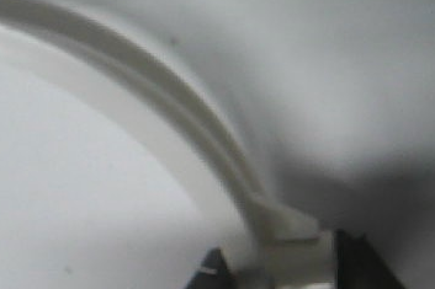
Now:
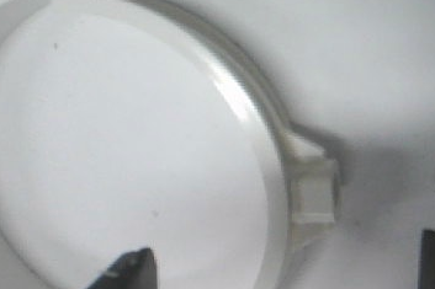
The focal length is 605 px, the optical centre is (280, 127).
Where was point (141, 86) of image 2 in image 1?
[43, 98]
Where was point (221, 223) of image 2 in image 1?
[158, 284]
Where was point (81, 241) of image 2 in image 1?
out of view
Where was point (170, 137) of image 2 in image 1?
[86, 168]
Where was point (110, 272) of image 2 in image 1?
on the gripper
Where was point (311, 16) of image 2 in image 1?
[278, 1]
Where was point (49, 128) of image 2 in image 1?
out of view
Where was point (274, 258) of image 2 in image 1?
out of view
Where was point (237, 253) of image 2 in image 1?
out of view
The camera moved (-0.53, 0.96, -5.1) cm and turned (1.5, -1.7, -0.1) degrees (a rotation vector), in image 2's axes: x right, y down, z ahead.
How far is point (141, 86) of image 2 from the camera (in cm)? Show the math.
In image 1: (43, 98)
Lens distortion: small
Corrected for the turn = (43, 98) rotated by (-1.5, 1.7, 0.1) degrees = (64, 114)
Disparity in x = 64 - 141 = -77 px
Pixels from centre = 64 - 280 = -216 px
Depth = (focal length * move right - pixels from centre * move ahead) / disparity = (605 * (-0.53) - (-216) * (-5.1)) / (-77) = (-320.65 - 1101.6) / (-77) = -1422.25 / (-77) = 18.5 cm
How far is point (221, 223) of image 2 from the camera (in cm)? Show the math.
In image 1: (158, 284)
Lens distortion: small
Corrected for the turn = (158, 284) rotated by (-1.5, 1.7, 0.1) degrees = (175, 300)
Disparity in y = 300 - 223 = 77 px
Pixels from centre = 300 - 127 = 173 px
Depth = (focal length * move down - pixels from centre * move ahead) / disparity = (605 * 0.96 - 173 * (-5.1)) / 77 = (580.8 - (-882.3)) / 77 = 1463.1 / 77 = 19.0 cm
